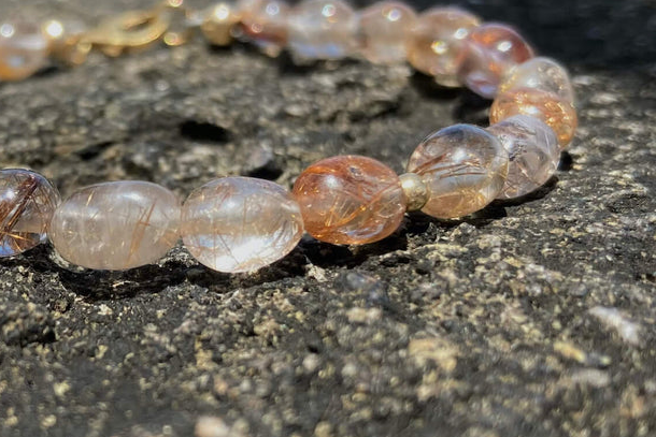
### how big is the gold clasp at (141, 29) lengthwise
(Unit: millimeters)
~10 mm

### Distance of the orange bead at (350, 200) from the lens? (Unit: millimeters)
~114 mm

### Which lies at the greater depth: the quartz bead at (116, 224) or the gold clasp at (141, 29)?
The gold clasp

